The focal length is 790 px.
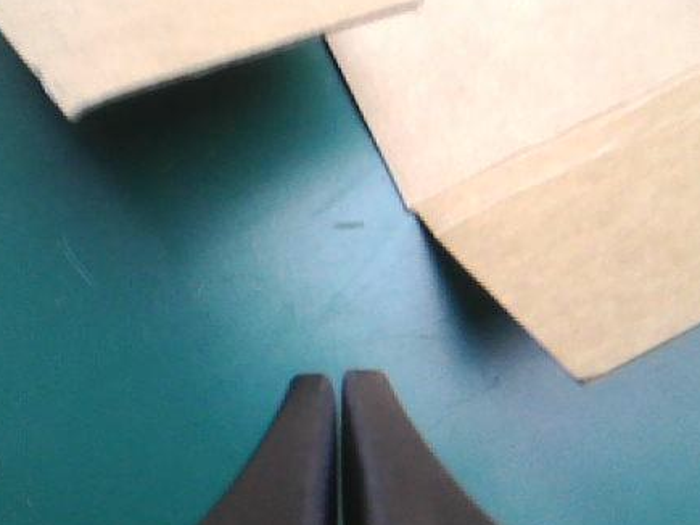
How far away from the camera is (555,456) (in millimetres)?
247

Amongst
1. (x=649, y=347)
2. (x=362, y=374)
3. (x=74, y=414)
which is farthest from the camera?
(x=74, y=414)

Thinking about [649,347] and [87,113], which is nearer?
[649,347]

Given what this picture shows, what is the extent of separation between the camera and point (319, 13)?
0.198m

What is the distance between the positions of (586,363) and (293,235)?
0.342 ft

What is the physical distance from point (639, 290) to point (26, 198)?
0.598ft

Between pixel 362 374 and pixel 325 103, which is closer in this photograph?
pixel 362 374

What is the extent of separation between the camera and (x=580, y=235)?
0.724ft

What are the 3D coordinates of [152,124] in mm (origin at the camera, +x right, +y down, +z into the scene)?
(-64, -44, 253)

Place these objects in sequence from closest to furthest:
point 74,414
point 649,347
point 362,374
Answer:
point 362,374 < point 649,347 < point 74,414

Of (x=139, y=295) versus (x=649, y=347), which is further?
(x=139, y=295)

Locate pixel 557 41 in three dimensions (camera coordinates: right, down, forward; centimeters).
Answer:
(6.8, -7.2, 25.9)

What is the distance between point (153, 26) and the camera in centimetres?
19.3

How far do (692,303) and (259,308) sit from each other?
0.124m

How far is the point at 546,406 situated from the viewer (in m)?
0.248

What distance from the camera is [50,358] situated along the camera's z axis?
0.805 feet

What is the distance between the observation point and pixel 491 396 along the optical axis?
0.248 metres

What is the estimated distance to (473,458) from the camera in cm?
24.6

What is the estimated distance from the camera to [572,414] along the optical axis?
0.248 metres

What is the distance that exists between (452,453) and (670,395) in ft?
0.226

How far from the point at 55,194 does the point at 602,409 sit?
0.599ft

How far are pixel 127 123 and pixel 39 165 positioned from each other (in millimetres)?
31

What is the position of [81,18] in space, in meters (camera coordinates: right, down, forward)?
(-0.068, -0.062, 0.199)
